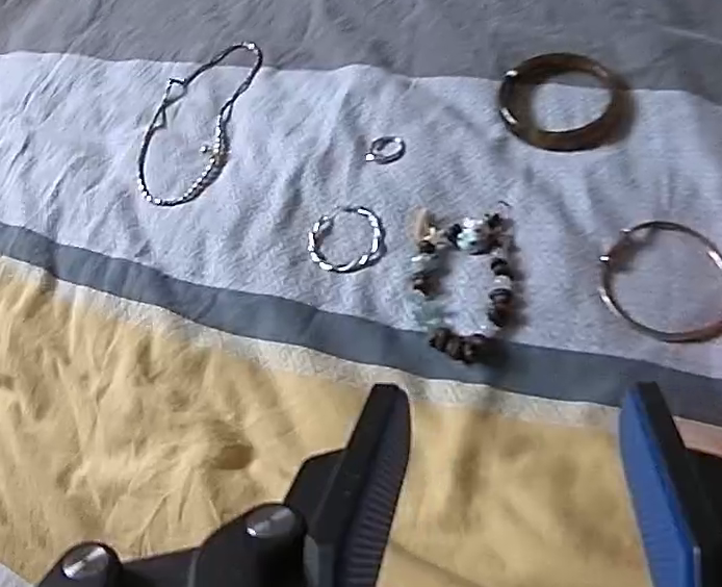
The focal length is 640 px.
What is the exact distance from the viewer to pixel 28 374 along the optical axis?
35.2 centimetres

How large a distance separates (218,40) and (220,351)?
0.292 meters

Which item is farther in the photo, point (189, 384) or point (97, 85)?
point (97, 85)

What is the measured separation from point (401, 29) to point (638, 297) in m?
0.274

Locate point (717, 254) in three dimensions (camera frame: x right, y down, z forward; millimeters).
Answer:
(179, -18, 287)

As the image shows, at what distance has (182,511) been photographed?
0.285 meters

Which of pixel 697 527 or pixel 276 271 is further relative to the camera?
pixel 276 271

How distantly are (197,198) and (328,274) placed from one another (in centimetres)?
11.4

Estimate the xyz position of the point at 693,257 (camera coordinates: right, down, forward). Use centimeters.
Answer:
(16.5, -1.6, 28.9)

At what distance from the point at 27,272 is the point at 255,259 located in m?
0.175

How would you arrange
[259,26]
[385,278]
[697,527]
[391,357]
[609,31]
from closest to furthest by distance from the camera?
1. [697,527]
2. [391,357]
3. [385,278]
4. [609,31]
5. [259,26]

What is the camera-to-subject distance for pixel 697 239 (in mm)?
294

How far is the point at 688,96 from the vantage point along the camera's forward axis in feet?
1.112

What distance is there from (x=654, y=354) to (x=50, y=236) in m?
0.383

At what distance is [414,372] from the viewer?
0.295 meters

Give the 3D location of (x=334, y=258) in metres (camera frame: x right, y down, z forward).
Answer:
(-0.014, -0.018, 0.344)

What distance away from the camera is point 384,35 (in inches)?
17.52

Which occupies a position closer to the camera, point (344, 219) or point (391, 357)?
point (391, 357)

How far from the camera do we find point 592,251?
1.000ft

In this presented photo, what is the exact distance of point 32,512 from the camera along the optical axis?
1.008 feet

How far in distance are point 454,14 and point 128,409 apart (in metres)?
0.349

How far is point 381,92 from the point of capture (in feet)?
1.325

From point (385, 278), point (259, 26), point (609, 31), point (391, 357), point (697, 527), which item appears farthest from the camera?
point (259, 26)
